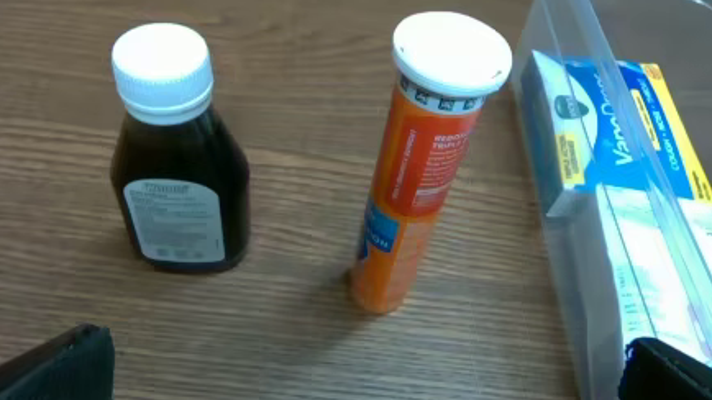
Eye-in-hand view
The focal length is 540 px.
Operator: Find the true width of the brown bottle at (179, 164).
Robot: about 4.2 centimetres
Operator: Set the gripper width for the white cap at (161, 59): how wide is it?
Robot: about 2.8 centimetres
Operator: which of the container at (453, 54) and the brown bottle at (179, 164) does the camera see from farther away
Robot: the brown bottle
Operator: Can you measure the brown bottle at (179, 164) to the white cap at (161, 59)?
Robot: about 3.9 centimetres
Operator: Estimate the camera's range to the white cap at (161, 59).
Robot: about 16.5 centimetres
